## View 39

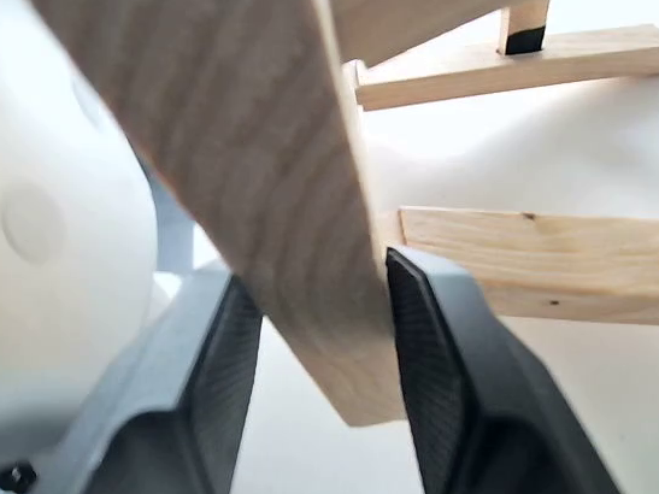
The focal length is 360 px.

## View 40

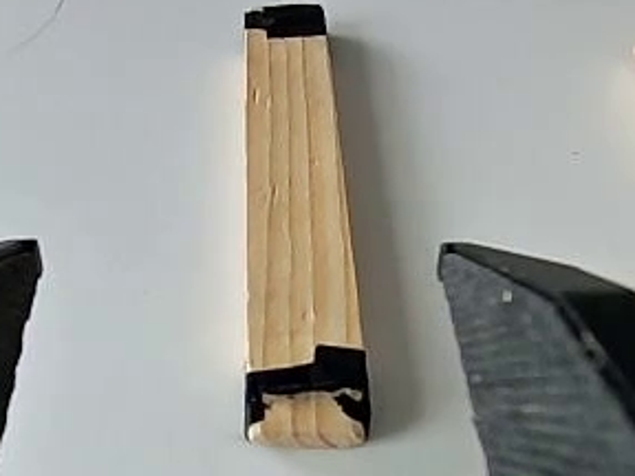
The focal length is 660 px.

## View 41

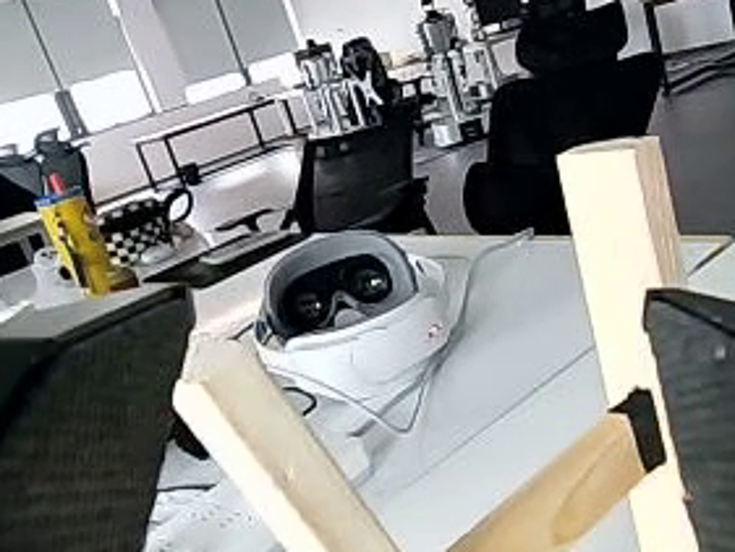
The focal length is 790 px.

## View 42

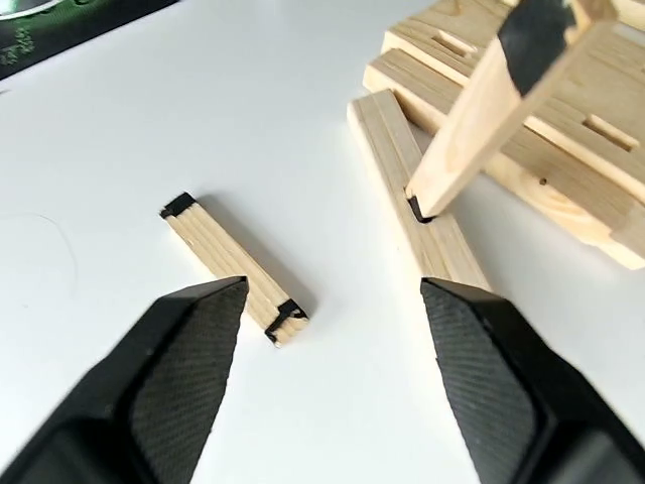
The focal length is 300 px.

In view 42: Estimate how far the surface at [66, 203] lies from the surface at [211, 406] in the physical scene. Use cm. ~24.1cm
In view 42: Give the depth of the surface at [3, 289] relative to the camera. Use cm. Roughly 20.0cm.
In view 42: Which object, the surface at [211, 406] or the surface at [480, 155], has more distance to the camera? The surface at [480, 155], I'd say.
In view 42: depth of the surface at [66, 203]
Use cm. Roughly 22.9cm.
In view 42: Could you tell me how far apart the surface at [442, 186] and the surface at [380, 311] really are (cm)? roughly 7.6cm
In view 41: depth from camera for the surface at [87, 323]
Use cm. The surface at [87, 323] sits about 7.8cm away.
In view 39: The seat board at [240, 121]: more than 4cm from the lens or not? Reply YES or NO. YES.
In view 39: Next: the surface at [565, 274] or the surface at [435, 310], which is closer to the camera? The surface at [435, 310] is closest.
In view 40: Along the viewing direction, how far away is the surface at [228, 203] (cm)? I'd estimate 16.7cm.
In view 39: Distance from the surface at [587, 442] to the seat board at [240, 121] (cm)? Roughly 7.3cm in a straight line.
